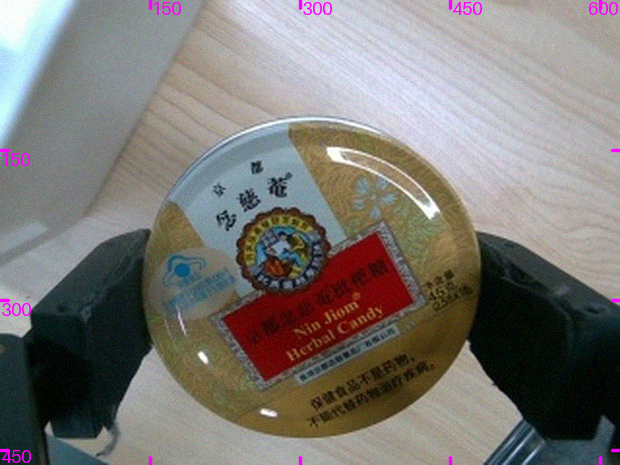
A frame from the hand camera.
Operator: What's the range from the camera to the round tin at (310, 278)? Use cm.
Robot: 8.1
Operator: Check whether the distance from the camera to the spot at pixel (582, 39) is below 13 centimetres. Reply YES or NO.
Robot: NO.
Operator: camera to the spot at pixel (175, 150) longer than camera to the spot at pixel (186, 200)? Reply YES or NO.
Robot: YES.
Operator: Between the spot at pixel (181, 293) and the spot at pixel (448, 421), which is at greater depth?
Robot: spot at pixel (448, 421)
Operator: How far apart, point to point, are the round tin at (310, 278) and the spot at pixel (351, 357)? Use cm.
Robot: 1.9
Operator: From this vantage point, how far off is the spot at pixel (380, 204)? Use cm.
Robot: 8.0
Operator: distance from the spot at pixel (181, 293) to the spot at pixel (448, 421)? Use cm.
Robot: 24.2
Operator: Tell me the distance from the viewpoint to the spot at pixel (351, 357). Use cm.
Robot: 8.6
